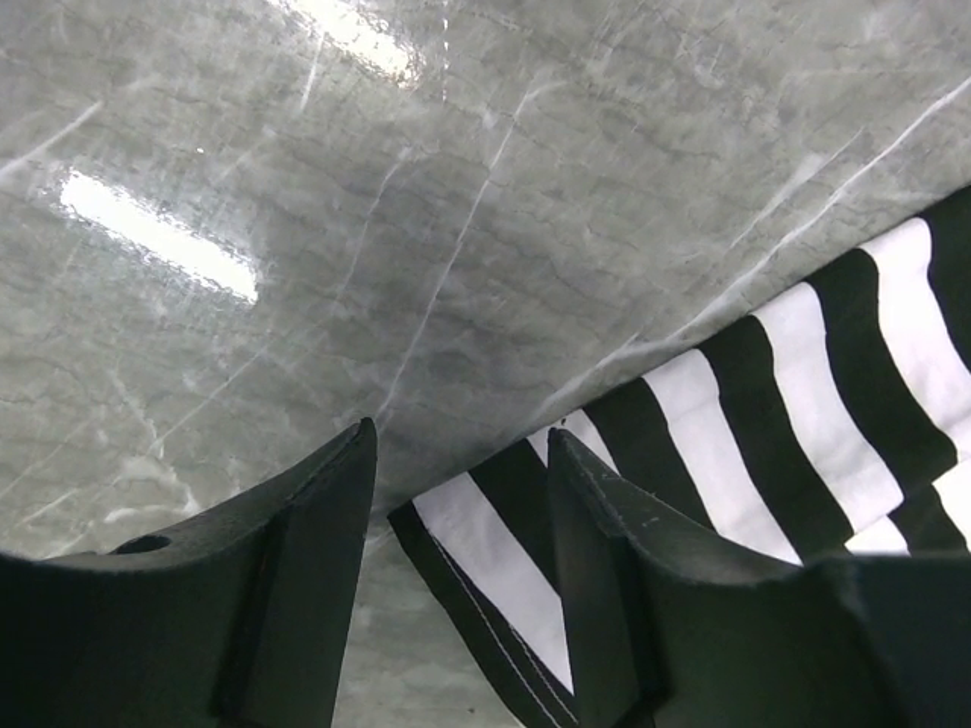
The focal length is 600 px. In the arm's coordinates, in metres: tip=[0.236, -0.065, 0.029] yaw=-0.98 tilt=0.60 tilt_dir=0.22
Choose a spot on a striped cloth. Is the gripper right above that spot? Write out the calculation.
Striped cloth: pixel (807, 433)
Where the gripper would land: (445, 406)
Gap right in the picture ≈ 0.123 m
Gap up in the picture ≈ -0.018 m
Picture right, in the arm's axes = (cos(yaw), sin(yaw)) = (cos(-0.98), sin(-0.98)) = (0.557, -0.830)
Picture up, in the arm's axes = (-sin(yaw), cos(yaw)) = (0.830, 0.557)
Move = gap right × picture right + gap up × picture up = 0.123 × (0.557, -0.830) + (-0.018) × (0.830, 0.557) = (0.054, -0.112) m
Target = tip + move = (0.236, -0.065) + (0.054, -0.112) = (0.290, -0.177) m
Length of the move = √(0.054² + (-0.112)²) = 0.124 m
Lined up (within 0.02 m)? 0.124 ≥ 0.02, so no
